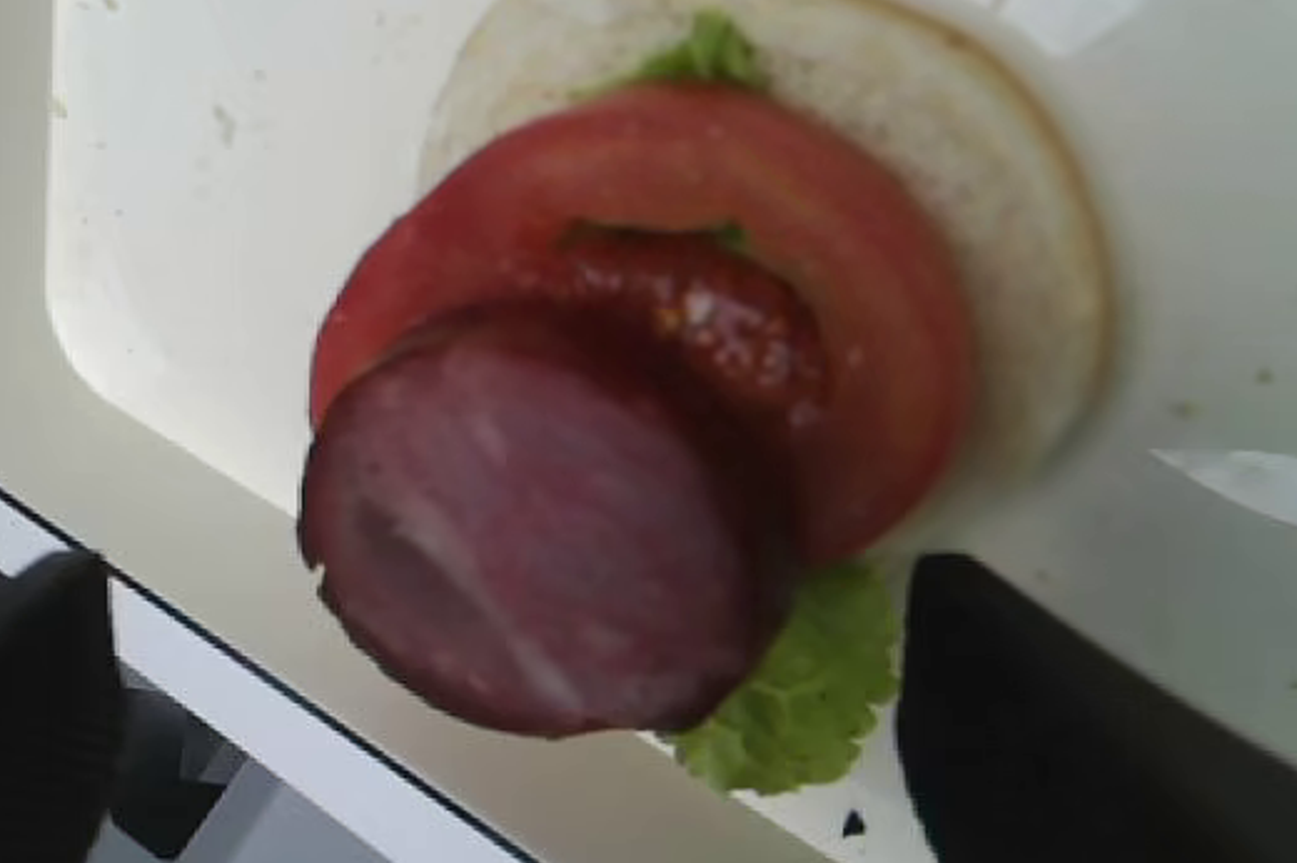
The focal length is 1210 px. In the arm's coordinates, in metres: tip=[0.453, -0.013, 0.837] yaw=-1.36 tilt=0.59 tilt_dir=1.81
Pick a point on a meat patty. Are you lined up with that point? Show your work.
Meat patty: pixel (532, 544)
Spot straight below the gripper: (594, 567)
Gap right in the picture ~ -0.008 m
Gap up in the picture ~ 0.000 m
Picture right, in the arm's axes = (cos(yaw), sin(yaw)) = (cos(-1.36), sin(-1.36)) = (0.209, -0.978)
Picture up, in the arm's axes = (-sin(yaw), cos(yaw)) = (0.978, 0.209)
Move = gap right * picture right + gap up * picture up = -0.008 * (0.209, -0.978) + 0.000 * (0.978, 0.209) = (-0.002, 0.008) m
Target = tip + move = (0.453, -0.013) + (-0.002, 0.008) = (0.451, -0.005) m
Distance to move = sqrt((-0.002)**2 + 0.008**2) = 0.008 m
Lined up (within 0.02 m)? 0.008 < 0.02, so yes
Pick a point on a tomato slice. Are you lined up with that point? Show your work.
Tomato slice: pixel (846, 288)
Spot straight below the gripper: (594, 567)
Gap right in the picture ~ 0.019 m
Gap up in the picture ~ 0.032 m
Picture right, in the arm's axes = (cos(yaw), sin(yaw)) = (cos(-1.36), sin(-1.36)) = (0.209, -0.978)
Picture up, in the arm's axes = (-sin(yaw), cos(yaw)) = (0.978, 0.209)
Move = gap right * picture right + gap up * picture up = 0.019 * (0.209, -0.978) + 0.032 * (0.978, 0.209) = (0.035, -0.012) m
Target = tip + move = (0.453, -0.013) + (0.035, -0.012) = (0.488, -0.025) m
Distance to move = sqrt(0.035**2 + (-0.012)**2) = 0.037 m
Lined up (within 0.02 m)? 0.037 >= 0.02, so no
